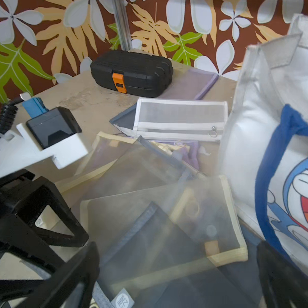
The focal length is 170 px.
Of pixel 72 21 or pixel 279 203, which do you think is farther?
pixel 72 21

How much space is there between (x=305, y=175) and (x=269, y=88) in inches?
3.90

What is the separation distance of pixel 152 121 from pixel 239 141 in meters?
0.234

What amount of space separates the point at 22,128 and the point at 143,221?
7.13 inches

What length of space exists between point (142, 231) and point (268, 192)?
181 mm

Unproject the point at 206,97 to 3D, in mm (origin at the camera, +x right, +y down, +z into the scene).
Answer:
(162, -160, 508)

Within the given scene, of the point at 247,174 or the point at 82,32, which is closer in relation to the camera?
the point at 247,174

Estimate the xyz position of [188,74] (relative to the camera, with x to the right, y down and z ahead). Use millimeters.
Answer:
(127, -263, 602)

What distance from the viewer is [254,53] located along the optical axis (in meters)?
0.144

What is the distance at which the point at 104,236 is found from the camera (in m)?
0.260

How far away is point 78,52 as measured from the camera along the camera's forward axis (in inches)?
27.71

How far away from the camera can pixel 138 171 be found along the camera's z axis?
30.8 cm

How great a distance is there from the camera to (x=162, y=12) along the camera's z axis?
62.3 cm

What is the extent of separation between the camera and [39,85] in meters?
0.660

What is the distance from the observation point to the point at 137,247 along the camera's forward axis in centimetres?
24.7

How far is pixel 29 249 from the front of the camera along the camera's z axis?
14.3 centimetres
